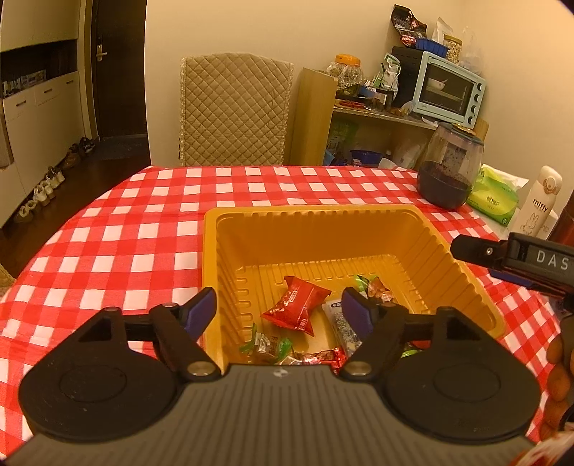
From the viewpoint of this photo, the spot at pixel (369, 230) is 328mm away.
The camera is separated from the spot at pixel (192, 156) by 1020mm.
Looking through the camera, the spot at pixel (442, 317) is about 80mm away.
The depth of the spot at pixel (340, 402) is 48mm.
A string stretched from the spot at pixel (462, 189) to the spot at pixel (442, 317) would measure 482mm.
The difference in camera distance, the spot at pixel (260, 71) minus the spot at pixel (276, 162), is -210mm.
